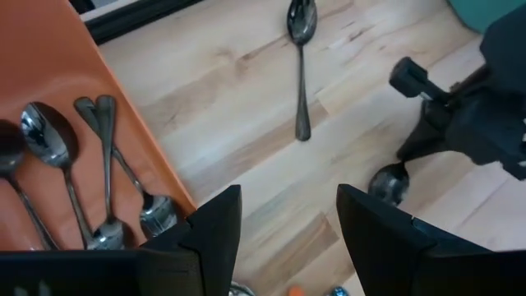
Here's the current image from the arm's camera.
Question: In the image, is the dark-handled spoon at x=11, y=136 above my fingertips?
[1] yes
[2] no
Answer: 1

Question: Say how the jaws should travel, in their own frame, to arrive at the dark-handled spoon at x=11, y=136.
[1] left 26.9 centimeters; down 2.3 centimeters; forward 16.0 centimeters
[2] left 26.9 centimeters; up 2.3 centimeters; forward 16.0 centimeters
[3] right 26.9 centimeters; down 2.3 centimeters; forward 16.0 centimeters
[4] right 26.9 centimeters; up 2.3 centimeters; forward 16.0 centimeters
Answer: 1

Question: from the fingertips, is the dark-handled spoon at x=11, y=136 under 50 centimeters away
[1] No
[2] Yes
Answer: 2

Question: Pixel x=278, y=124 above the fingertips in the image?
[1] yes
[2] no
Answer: 1

